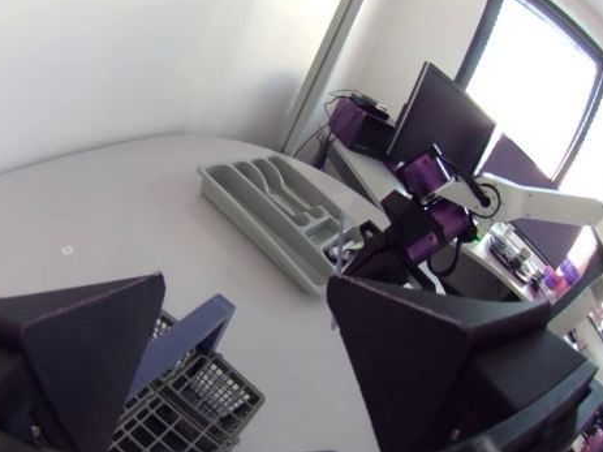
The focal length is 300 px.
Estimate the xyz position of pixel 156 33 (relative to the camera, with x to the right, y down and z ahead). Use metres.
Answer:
(-0.315, -0.448, 0.515)

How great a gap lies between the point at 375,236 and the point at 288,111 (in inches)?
44.01

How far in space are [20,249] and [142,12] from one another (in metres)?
0.540

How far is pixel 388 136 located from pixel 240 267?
1.151 metres

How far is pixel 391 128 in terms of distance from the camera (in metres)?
1.355

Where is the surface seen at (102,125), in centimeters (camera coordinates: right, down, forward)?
(-46.5, -23.8, 55.4)

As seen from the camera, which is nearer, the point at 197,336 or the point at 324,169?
the point at 197,336

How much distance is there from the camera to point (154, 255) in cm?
43.3

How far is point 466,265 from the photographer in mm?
2019

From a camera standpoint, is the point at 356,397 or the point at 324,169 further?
the point at 324,169

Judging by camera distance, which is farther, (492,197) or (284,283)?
(284,283)

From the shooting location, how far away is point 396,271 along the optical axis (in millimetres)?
341

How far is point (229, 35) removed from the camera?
28.19 inches

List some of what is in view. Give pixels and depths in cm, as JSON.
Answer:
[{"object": "basket", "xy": [193, 384], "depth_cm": 21.2}]

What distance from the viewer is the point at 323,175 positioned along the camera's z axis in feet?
3.252

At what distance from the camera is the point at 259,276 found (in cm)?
51.2

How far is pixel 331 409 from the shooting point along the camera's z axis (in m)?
0.372

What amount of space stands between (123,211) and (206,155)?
0.336m
